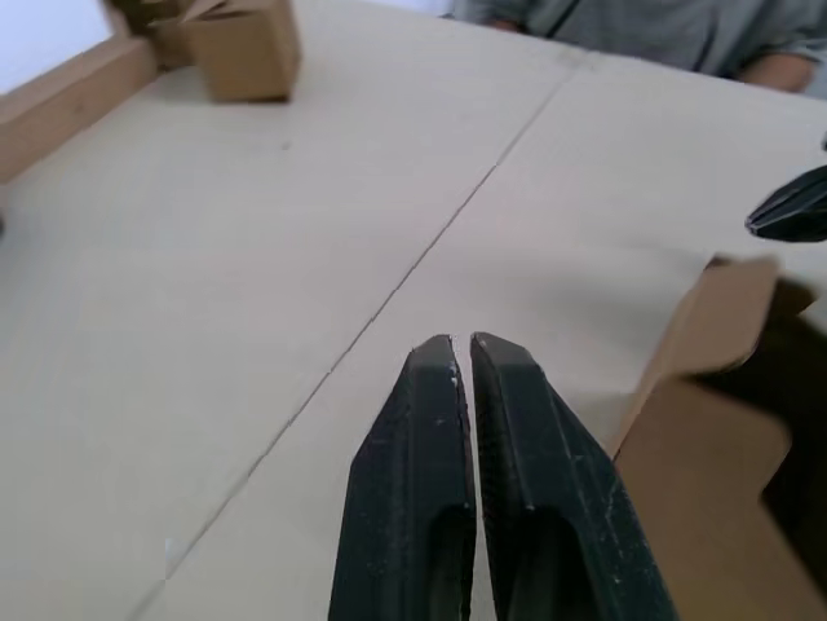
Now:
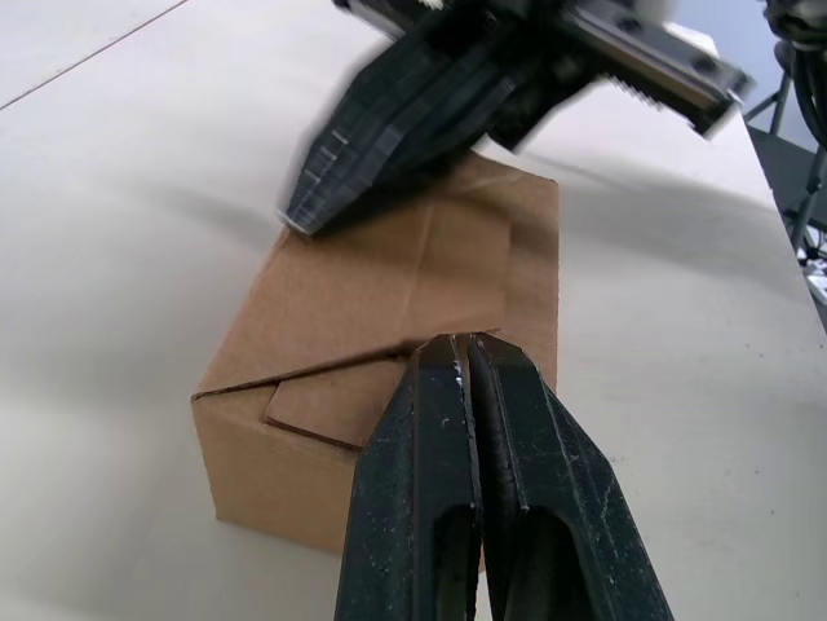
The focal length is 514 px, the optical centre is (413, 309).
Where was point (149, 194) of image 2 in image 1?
hidden
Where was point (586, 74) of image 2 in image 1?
out of view
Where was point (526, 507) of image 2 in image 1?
on the gripper
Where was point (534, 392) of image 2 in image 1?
on the gripper
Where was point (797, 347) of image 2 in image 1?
out of view
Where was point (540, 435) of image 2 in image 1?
on the gripper
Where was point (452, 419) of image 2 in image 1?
on the gripper
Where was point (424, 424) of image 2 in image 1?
on the gripper
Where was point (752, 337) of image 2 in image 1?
out of view
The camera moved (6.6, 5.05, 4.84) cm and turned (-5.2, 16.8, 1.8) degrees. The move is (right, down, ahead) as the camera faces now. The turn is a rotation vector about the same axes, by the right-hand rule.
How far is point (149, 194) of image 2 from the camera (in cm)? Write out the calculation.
Match in image 1: hidden, so can't triangulate
Depth by eye ≈ 20.5 cm
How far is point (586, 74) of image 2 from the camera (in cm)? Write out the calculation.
Match in image 1: out of view, so can't triangulate
Depth by eye ≈ 12.9 cm
